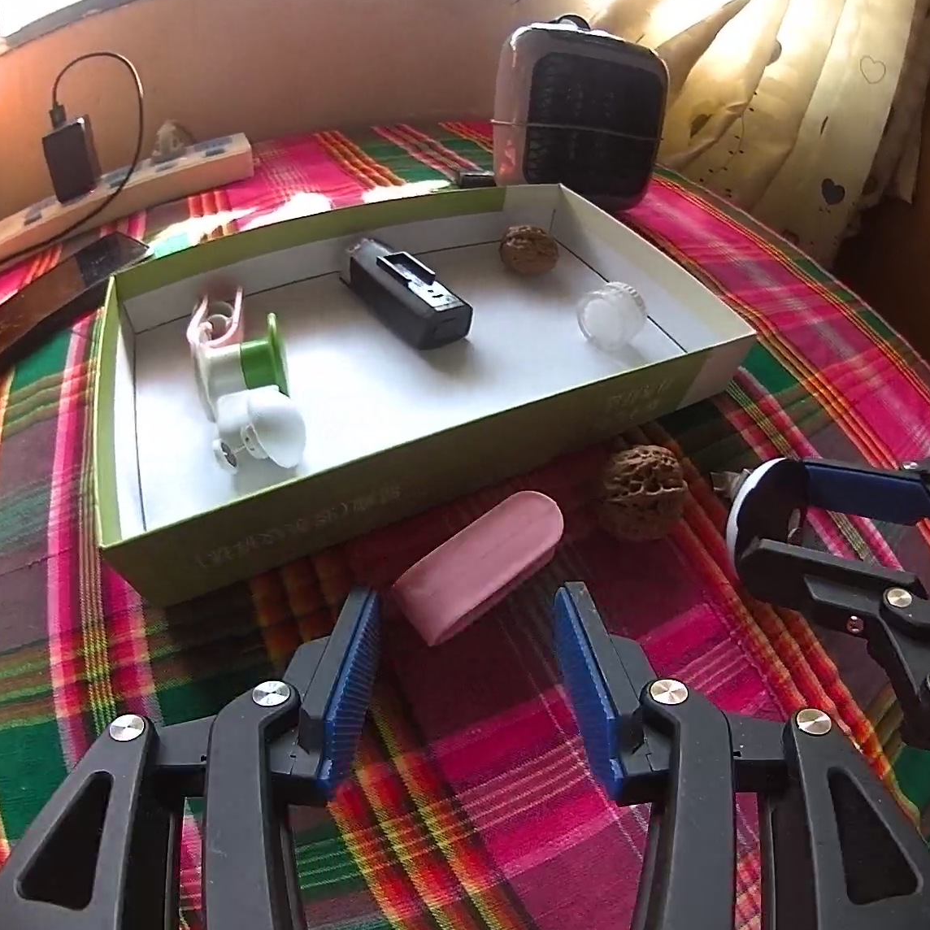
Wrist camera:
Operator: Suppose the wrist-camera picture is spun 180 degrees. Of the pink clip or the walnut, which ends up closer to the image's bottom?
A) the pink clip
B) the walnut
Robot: B
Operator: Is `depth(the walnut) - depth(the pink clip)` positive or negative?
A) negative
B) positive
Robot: B
